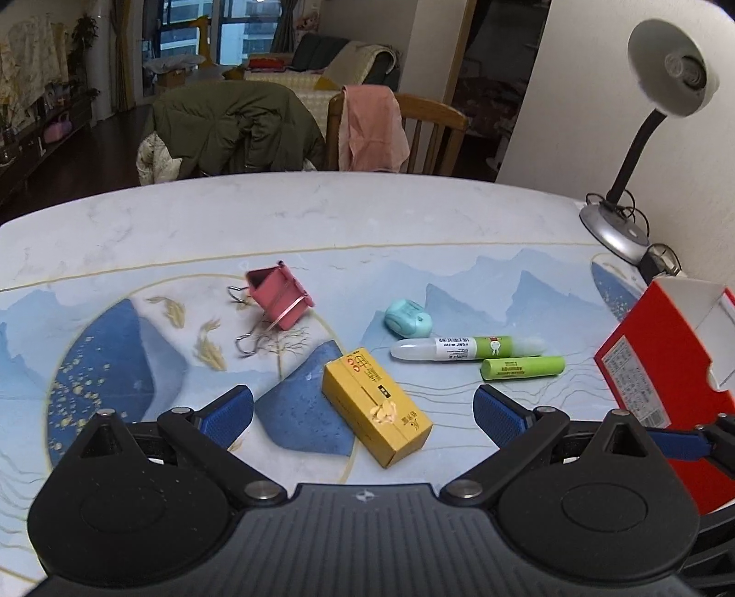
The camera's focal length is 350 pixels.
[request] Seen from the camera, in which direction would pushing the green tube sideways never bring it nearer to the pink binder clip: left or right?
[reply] Right.
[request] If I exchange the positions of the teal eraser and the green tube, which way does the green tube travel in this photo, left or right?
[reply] Left.
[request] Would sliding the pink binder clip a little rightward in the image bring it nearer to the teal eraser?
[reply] Yes.
